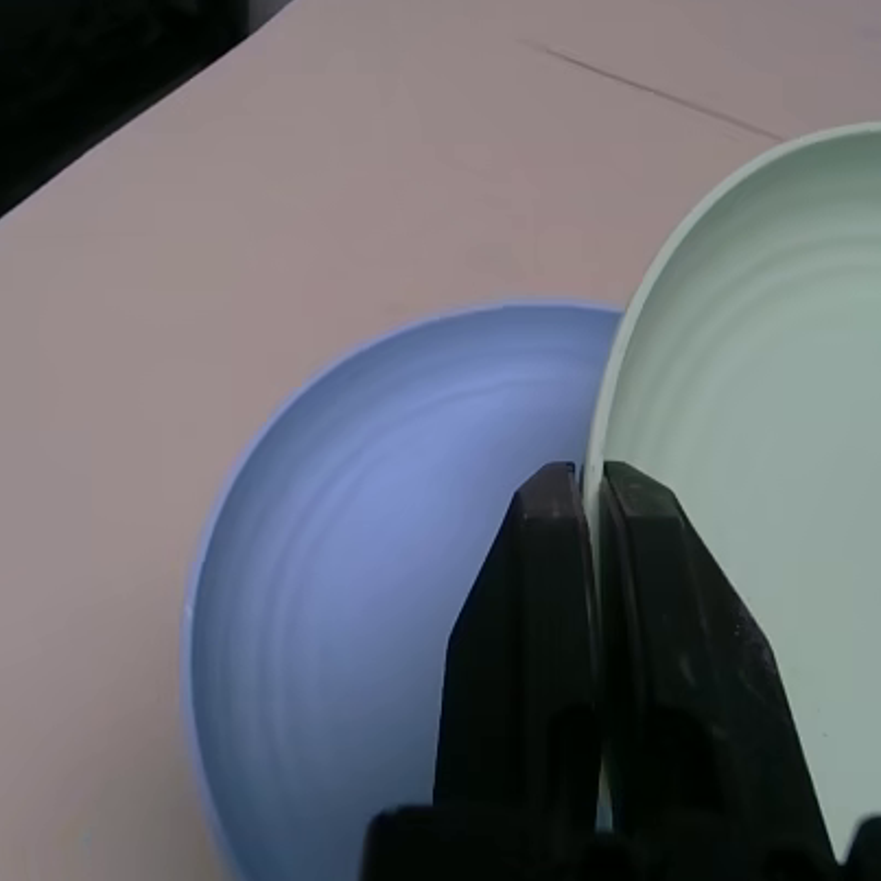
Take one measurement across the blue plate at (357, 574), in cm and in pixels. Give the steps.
Physical size ~ 14.3 cm
Opposite edges: (230, 859), (476, 311)
Size in the image = sqrt((476 - 230)**2 + (859 - 311)**2) = 601 px
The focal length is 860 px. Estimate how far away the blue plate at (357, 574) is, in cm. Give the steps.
Depth = focal length * physical size / size in the image = 860 * 14.3 / 601 = 20.5 cm
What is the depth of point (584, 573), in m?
0.092
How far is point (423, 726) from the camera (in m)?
0.182
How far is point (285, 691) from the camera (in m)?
0.178
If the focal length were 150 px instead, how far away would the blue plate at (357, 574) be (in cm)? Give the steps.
Depth = focal length * physical size / size in the image = 150 * 14.3 / 601 = 3.6 cm
